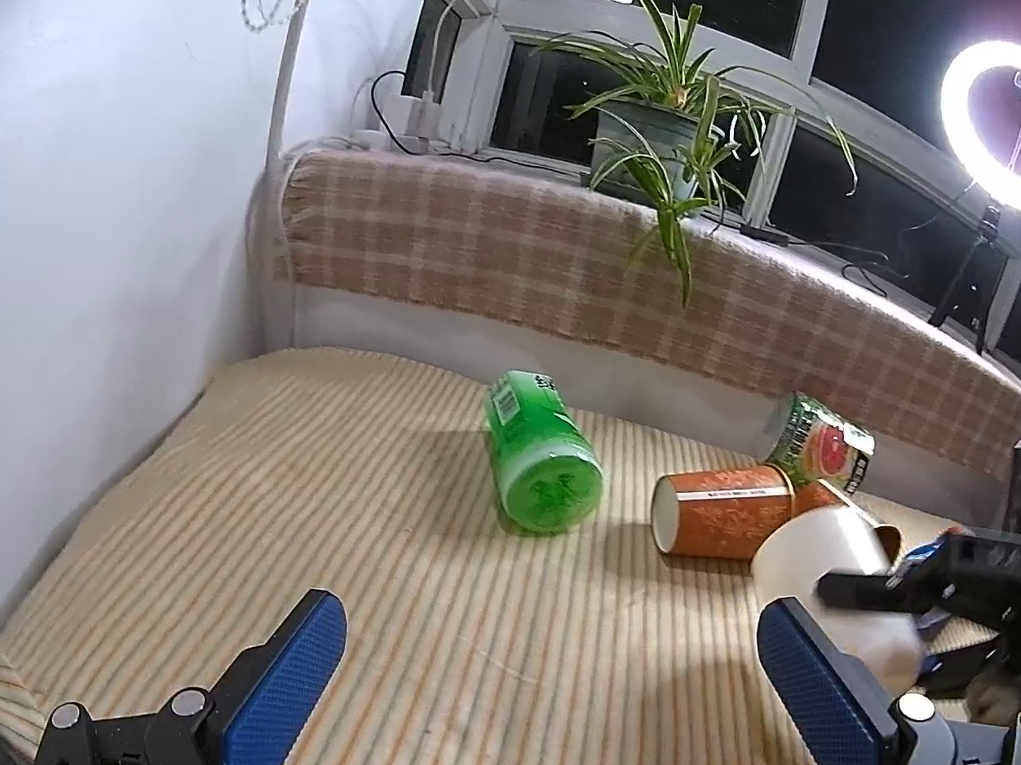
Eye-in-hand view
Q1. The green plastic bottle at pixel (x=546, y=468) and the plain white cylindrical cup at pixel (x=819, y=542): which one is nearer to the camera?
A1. The plain white cylindrical cup

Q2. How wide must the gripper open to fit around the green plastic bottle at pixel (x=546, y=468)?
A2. 59 millimeters

